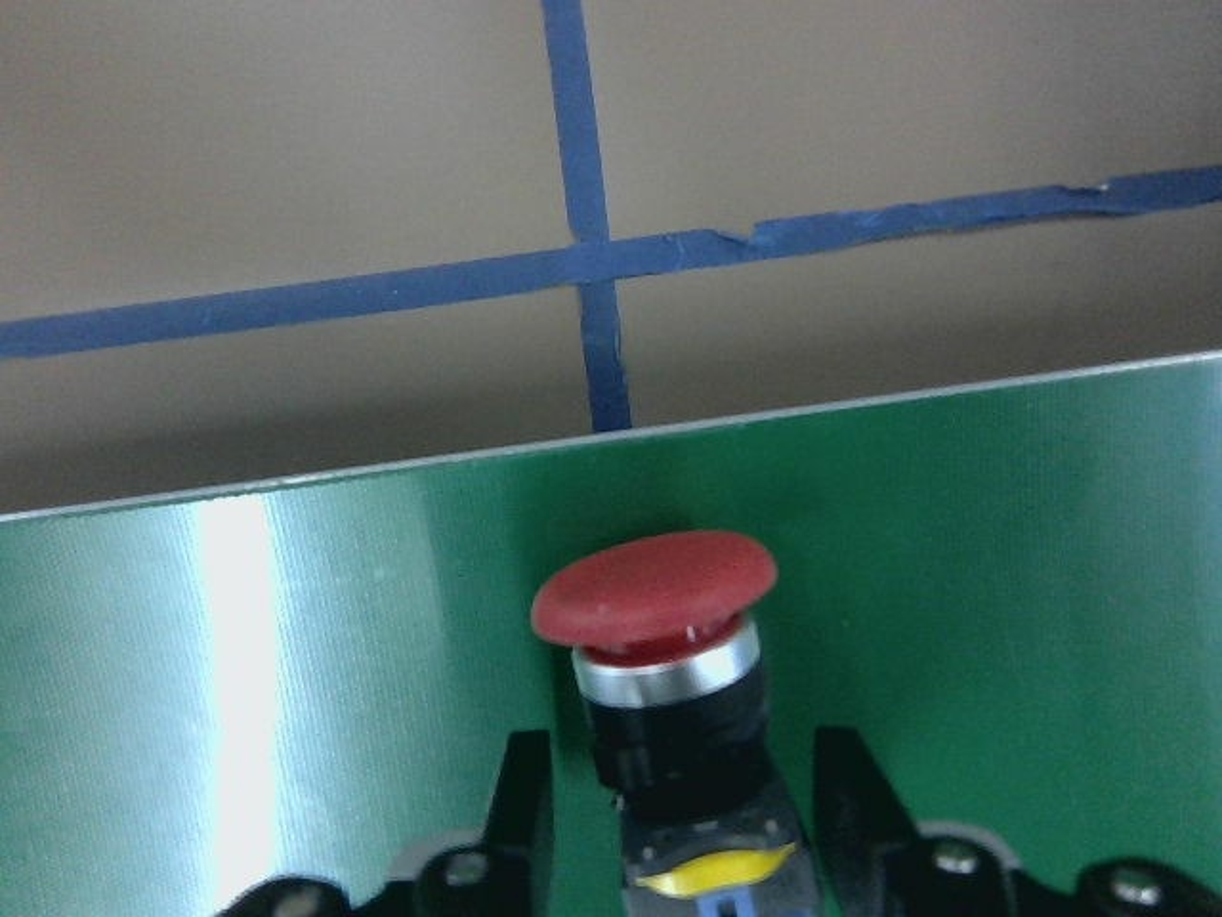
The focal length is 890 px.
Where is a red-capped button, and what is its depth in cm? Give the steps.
Position in the image: (676, 583)
Edge pixels: (531, 613), (777, 567)
Span in the image = √((777 − 531)² + (613 − 567)²) = 250 px
True span ≈ 4.2 cm
Distance = focal length × true span ÷ span in the image = 890 × 4.2 ÷ 250 = 15.0 cm
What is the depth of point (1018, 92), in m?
0.221
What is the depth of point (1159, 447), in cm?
16.0
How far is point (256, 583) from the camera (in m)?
0.162
